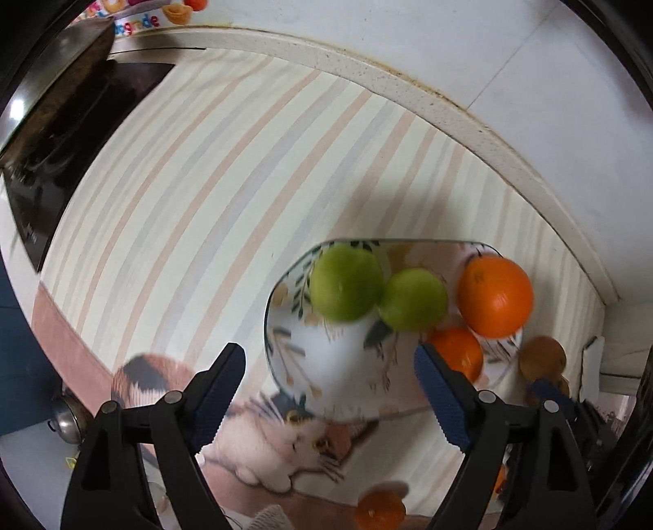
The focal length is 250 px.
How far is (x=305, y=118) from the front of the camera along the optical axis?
10.02 inches

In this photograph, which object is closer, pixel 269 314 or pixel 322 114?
pixel 269 314

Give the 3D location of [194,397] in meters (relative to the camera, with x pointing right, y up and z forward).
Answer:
(-0.047, -0.042, 0.071)

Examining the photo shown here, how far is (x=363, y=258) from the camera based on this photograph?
0.583 feet

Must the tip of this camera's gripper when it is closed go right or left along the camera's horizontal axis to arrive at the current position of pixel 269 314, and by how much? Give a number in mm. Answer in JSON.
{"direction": "left", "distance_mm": 47}

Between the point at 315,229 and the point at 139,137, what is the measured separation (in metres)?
0.282

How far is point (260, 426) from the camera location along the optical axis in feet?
0.682

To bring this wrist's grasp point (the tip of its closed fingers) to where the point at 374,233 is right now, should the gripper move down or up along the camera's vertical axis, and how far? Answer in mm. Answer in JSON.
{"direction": "up", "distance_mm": 78}

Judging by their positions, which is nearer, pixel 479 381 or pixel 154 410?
pixel 154 410

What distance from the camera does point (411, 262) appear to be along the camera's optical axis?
23.0cm

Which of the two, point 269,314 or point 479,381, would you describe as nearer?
point 269,314

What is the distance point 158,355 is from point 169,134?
264 millimetres

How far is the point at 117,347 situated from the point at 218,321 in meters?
0.138

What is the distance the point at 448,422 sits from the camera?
0.238 feet

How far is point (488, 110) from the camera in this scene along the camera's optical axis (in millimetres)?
213

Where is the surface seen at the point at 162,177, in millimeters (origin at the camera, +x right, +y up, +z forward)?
(-191, 114, 226)

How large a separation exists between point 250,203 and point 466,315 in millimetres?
233

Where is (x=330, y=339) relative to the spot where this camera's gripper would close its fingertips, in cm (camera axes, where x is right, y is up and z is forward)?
(0.3, -2.2, 8.9)

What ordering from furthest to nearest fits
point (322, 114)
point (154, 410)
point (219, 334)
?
point (322, 114), point (219, 334), point (154, 410)

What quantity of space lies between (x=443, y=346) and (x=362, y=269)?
0.098m

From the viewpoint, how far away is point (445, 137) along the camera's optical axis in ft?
0.905

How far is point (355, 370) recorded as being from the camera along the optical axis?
0.716 ft

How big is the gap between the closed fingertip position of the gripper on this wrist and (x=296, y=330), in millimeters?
87

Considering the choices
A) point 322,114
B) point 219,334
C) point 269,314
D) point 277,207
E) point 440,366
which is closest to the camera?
point 440,366

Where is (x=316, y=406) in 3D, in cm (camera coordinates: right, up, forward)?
(-1.0, -11.0, 19.3)

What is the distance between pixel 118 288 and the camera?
205 mm

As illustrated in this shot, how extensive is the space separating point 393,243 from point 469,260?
0.310 ft
